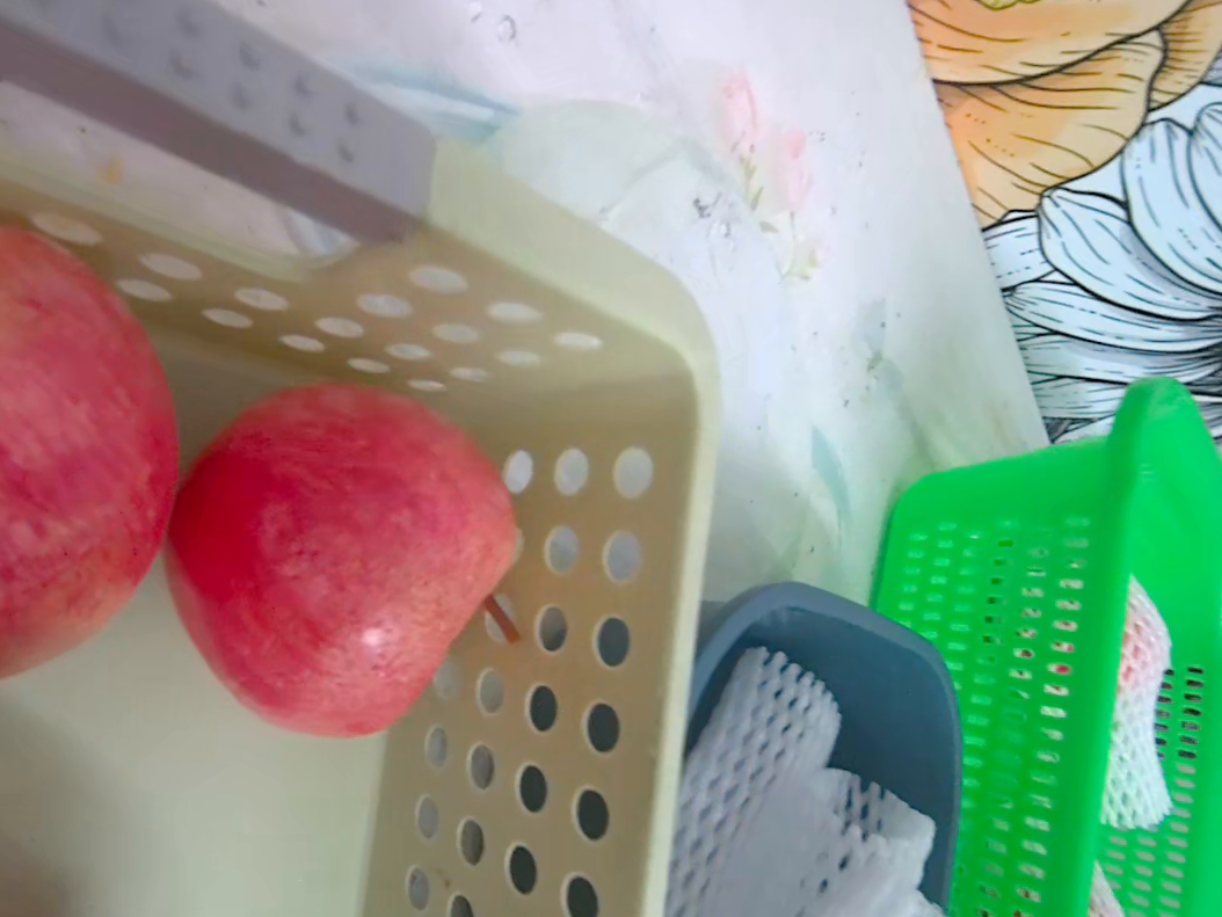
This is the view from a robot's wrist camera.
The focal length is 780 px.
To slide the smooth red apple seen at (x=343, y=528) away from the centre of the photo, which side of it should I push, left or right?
right

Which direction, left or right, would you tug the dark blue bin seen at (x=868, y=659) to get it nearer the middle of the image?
left

